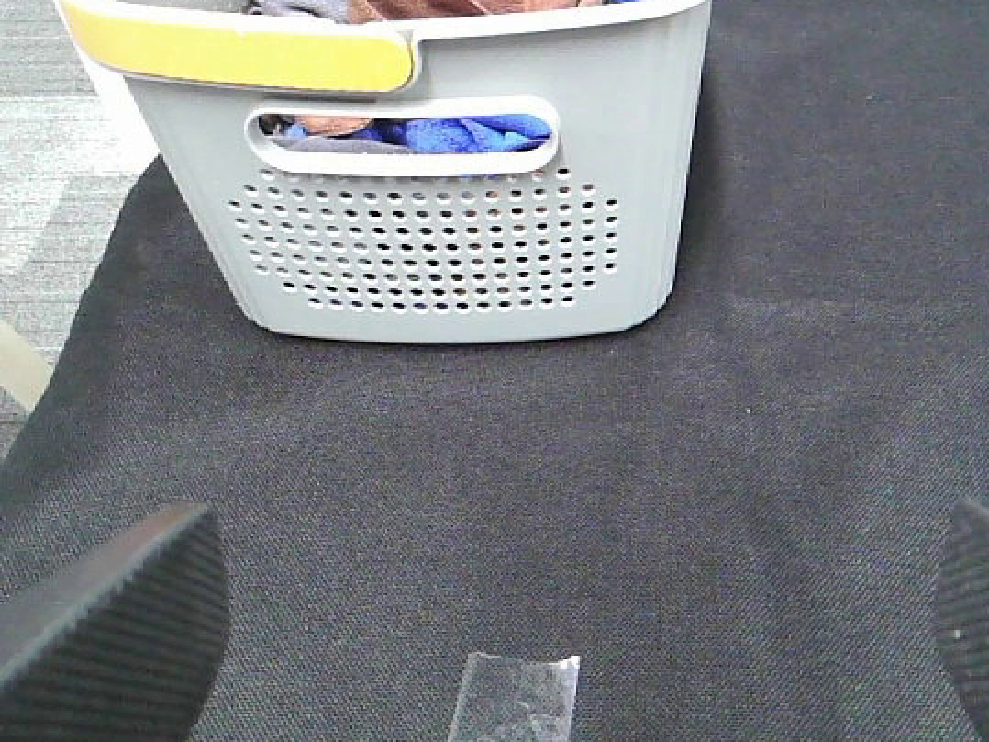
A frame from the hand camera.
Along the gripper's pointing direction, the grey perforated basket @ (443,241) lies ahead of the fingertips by 295 millimetres.
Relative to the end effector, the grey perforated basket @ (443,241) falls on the left.
